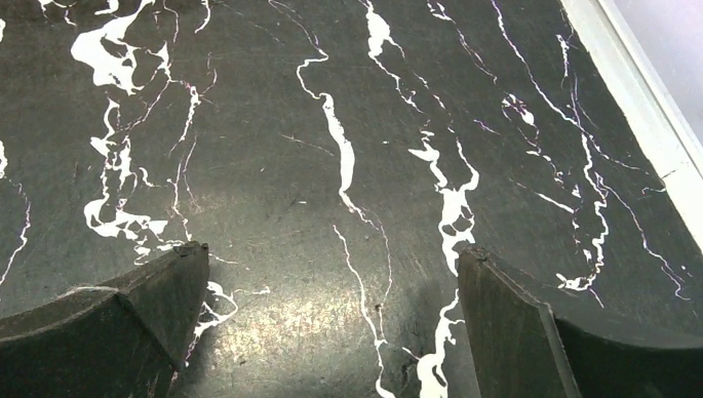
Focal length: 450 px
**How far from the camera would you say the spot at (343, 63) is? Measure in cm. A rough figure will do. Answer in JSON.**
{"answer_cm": 21}

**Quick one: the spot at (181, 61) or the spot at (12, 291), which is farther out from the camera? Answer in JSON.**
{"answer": "spot at (181, 61)"}

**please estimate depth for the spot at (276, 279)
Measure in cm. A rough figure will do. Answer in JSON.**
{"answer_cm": 17}

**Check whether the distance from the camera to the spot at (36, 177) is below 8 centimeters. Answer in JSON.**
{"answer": false}

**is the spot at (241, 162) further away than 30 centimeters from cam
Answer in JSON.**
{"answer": false}

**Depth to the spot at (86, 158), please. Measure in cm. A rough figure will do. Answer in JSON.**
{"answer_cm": 18}

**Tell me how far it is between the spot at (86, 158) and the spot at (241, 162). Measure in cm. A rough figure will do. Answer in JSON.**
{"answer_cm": 6}

